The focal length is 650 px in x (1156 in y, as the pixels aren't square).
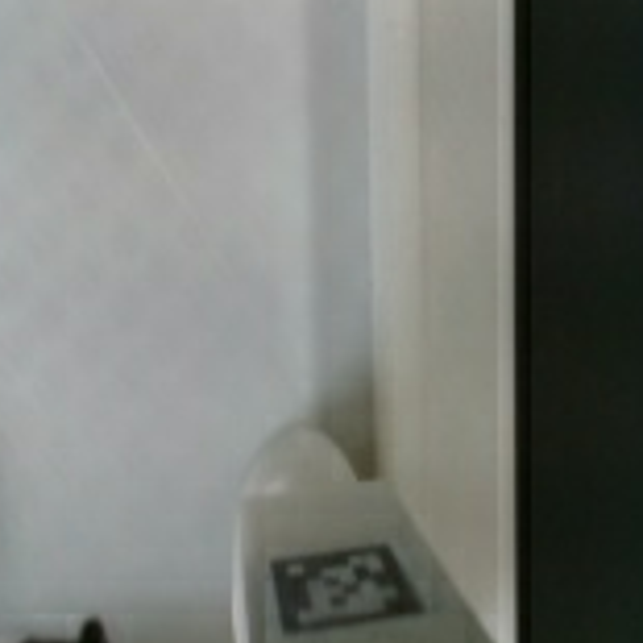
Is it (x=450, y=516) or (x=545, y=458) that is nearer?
(x=450, y=516)

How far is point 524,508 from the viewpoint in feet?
0.580

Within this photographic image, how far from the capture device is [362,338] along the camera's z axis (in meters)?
0.168

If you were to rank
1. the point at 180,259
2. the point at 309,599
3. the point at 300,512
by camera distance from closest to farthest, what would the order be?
the point at 309,599
the point at 300,512
the point at 180,259

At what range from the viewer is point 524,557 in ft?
0.582

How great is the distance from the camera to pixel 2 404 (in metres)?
0.159

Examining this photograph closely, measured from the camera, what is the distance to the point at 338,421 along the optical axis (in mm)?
168

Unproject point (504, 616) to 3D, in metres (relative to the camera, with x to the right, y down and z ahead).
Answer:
(0.042, 0.038, 0.149)

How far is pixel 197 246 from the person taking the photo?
0.533ft

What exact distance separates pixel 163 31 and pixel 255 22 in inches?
0.86

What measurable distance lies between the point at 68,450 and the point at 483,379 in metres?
0.099

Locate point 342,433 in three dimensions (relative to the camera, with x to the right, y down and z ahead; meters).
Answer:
(0.005, 0.016, 0.168)

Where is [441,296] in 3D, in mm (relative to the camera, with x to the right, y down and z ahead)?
(26, -3, 143)

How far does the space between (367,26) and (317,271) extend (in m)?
0.037

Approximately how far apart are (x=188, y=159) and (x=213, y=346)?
26 millimetres

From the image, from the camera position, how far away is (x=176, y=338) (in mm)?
163

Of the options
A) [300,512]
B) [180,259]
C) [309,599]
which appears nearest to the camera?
[309,599]

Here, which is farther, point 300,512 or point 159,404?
point 159,404

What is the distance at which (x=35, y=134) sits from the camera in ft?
0.515

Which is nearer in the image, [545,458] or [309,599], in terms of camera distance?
[309,599]

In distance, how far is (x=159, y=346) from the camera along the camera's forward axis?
0.533ft

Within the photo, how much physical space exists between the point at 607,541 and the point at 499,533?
5.2 cm

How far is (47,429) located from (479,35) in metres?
0.113
